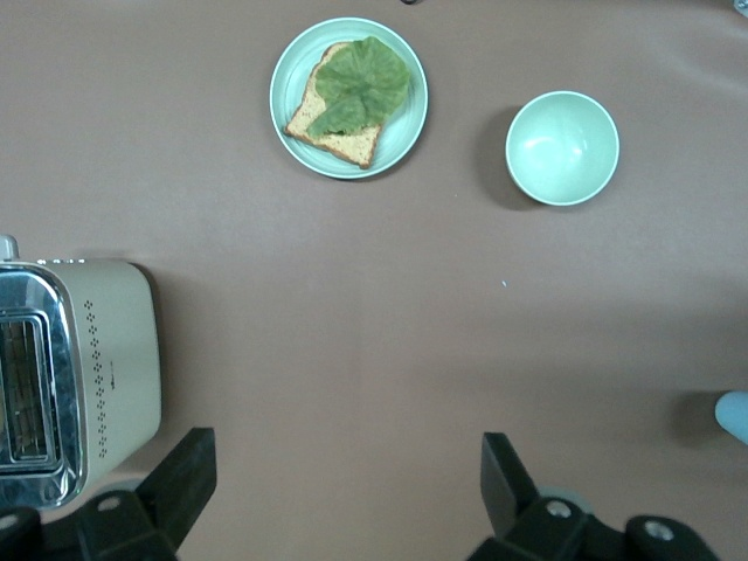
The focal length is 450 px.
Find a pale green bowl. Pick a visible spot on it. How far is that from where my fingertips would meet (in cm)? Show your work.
Where the fingertips would meet: at (349, 456), depth ~ 16.4 cm
Pale green bowl: at (561, 149), depth ~ 57.9 cm
Forward = object depth - fingertip depth = 57.9 - 16.4 = 41.5 cm
Right of the fingertips ~ 24.6 cm
Down from the fingertips ~ -23.8 cm
Straight-line distance = sqrt(forward**2 + right**2 + down**2) = sqrt(41.5**2 + 24.6**2 + (-23.8)**2) = 53.8 cm
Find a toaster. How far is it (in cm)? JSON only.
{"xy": [70, 374], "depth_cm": 44.3}
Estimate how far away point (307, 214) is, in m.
0.603
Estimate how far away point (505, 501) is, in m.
0.121
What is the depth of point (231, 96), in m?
0.595
